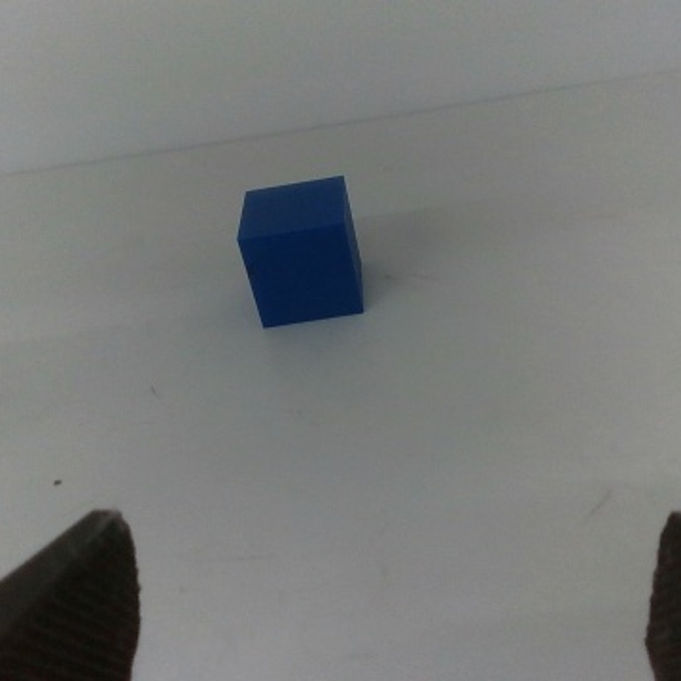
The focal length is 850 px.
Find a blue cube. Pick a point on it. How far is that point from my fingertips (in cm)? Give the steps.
Where the fingertips would meet: at (399, 566), depth ≈ 11.9 cm
Blue cube: at (299, 248), depth ≈ 39.8 cm
Forward = object depth - fingertip depth = 39.8 - 11.9 = 27.9 cm
Right of the fingertips ≈ -3.1 cm
Down from the fingertips ≈ -7.3 cm
Total distance = sqrt(forward^2 + right^2 + down^2) = sqrt(27.9^2 + (-3.1)^2 + (-7.3)^2) = 29.0 cm
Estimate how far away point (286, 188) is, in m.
0.43
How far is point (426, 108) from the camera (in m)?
0.63
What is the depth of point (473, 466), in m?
0.32
